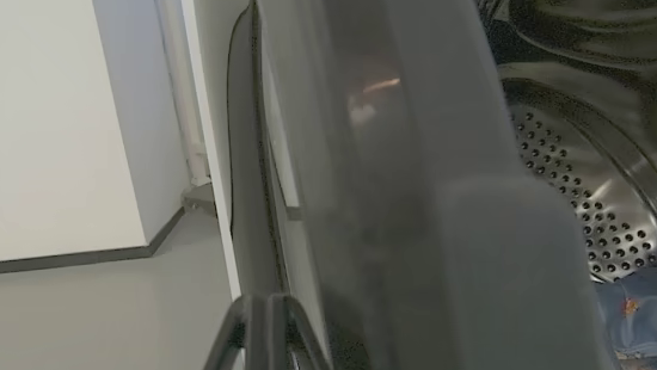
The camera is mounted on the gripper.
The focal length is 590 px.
Operator: At what distance from the camera does the point at [112, 245] appear?
Robot: 154 cm
Operator: Of the point at [35, 250] and the point at [645, 319], which one is farther from the camera?
Robot: the point at [35, 250]
Operator: what depth is the point at [118, 139] at
Robot: 149 cm
